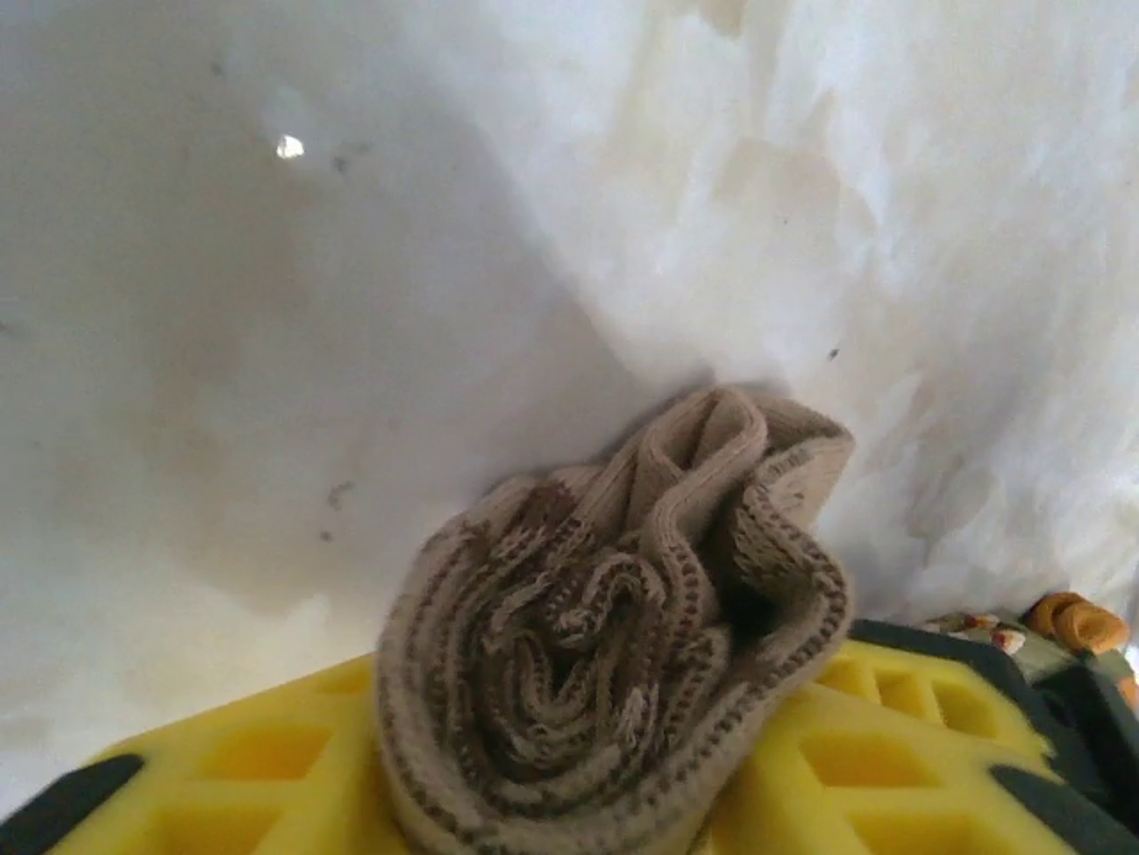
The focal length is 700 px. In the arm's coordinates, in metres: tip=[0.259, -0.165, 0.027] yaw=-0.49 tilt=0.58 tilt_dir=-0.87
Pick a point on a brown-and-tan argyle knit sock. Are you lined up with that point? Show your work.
Brown-and-tan argyle knit sock: pixel (607, 643)
Going straight down, the gripper lands at: (505, 601)
Gap right in the picture ~ 0.000 m
Gap up in the picture ~ 0.019 m (measured parallel to the ground, though from here the point appears below the landing spot)
Picture right, in the arm's axes = (cos(yaw), sin(yaw)) = (cos(-0.49), sin(-0.49)) = (0.882, -0.471)
Picture up, in the arm's axes = (-sin(yaw), cos(yaw)) = (0.471, 0.882)
Move = gap right * picture right + gap up * picture up = 0.000 * (0.882, -0.471) + 0.019 * (0.471, 0.882) = (0.009, 0.017) m
Goal = tip + move = (0.259, -0.165) + (0.009, 0.017) = (0.268, -0.148) m
Length of the move = sqrt(0.009**2 + 0.017**2) = 0.019 m
Lined up (within 0.02 m)? 0.019 < 0.02, so yes
